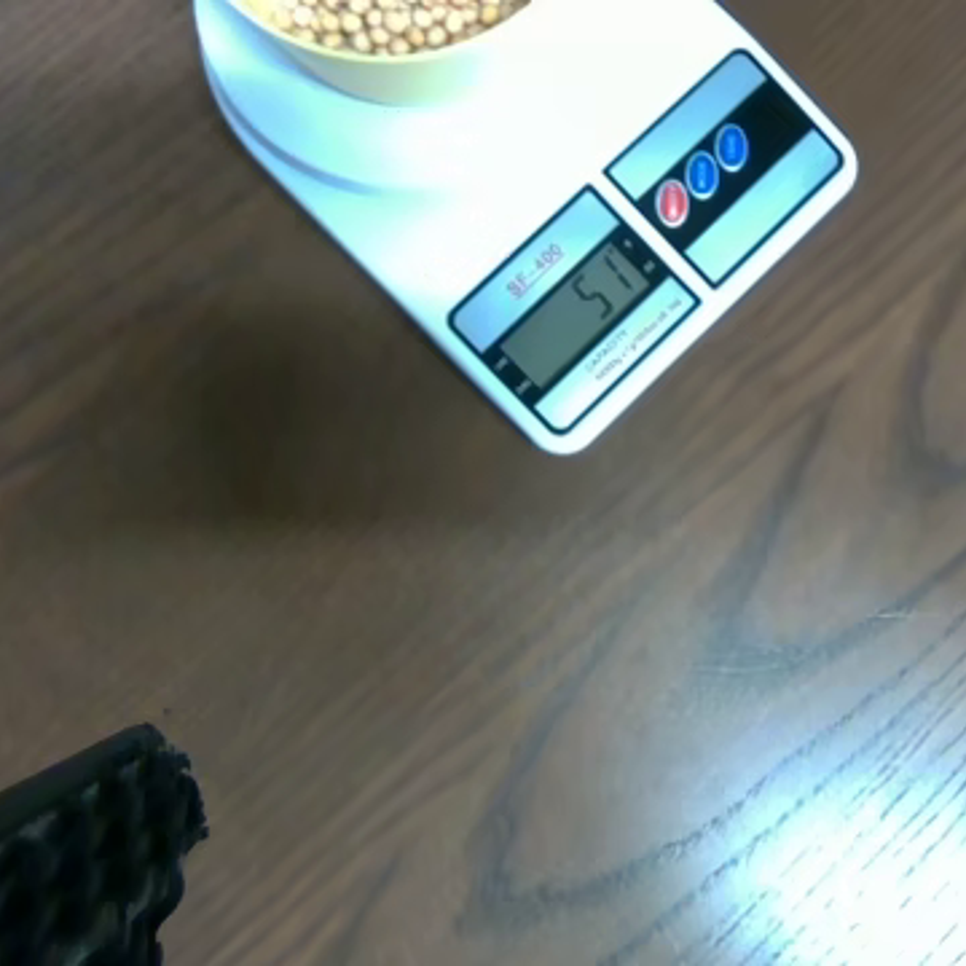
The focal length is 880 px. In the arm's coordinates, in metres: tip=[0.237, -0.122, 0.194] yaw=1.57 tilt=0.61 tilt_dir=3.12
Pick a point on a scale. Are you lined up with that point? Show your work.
Scale: pixel (575, 205)
Going straight down, the gripper lands at: (590, 674)
Gap right in the picture ≈ -0.006 m
Gap up in the picture ≈ 0.155 m
Picture right, in the arm's axes = (cos(yaw), sin(yaw)) = (cos(1.57), sin(1.57)) = (0.001, 1.000)
Picture up, in the arm's axes = (-sin(yaw), cos(yaw)) = (-1.000, 0.001)
Move = gap right · picture right + gap up · picture up = -0.006 · (0.001, 1.000) + 0.155 · (-1.000, 0.001) = (-0.155, -0.006) m
Goal = tip + move = (0.237, -0.122) + (-0.155, -0.006) = (0.082, -0.128) m
Length of the move = √((-0.155)² + (-0.006)²) = 0.155 m
Lined up (within 0.02 m)? 0.155 ≥ 0.02, so no
